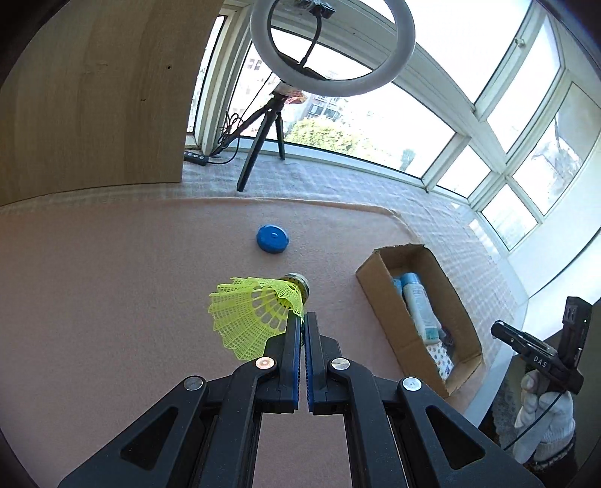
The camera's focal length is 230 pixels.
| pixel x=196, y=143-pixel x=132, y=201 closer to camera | Pixel x=132, y=201. |
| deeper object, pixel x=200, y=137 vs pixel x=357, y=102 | Pixel x=357, y=102. |
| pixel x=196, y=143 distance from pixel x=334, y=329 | 46.5 centimeters. |
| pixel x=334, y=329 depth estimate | 30.8 centimeters. |
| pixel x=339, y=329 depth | 30.9 centimeters. |
